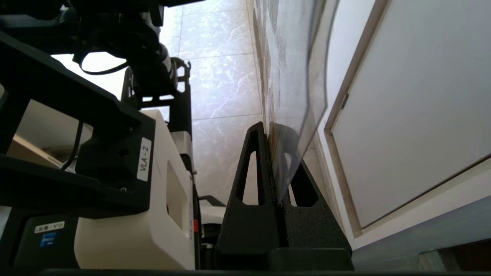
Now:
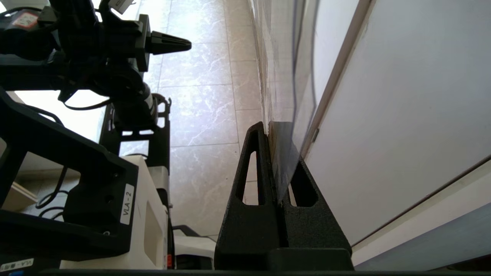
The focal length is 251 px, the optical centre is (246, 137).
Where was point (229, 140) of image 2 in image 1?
[253, 111]
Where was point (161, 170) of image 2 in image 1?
[183, 135]
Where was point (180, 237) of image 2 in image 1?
[206, 206]
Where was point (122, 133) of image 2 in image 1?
[143, 99]
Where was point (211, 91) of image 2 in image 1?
[231, 62]
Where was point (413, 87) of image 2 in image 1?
[470, 32]
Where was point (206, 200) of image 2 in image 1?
[230, 171]
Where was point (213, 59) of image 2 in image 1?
[232, 27]
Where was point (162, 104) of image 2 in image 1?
[181, 68]
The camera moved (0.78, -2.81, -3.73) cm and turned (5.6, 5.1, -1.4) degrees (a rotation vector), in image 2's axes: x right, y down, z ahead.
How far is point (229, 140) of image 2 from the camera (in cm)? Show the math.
Match in image 1: (253, 111)
Lens distortion: small
With the camera's turn undone = (253, 111) rotated by (-5.6, -5.1, 1.4) degrees = (231, 136)
Parallax in y = 136 - 140 = -4 px, too small to triangulate
Depth ≈ 166.7 cm
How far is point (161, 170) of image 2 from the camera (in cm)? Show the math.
Match in image 1: (183, 135)
Lens distortion: small
With the camera's turn undone = (183, 135) rotated by (-5.6, -5.1, 1.4) degrees = (158, 158)
Parallax in y = 158 - 170 = -12 px
Pixels from centre = 158 - 137 = 21 px
Depth = (focal length * move down - pixels from centre * move ahead) / parallax = (251 * (-2.81) - 21 * (-3.73)) / (-12) = (-705.31 - (-78.33)) / (-12) = -626.98 / (-12) = 52.2 cm
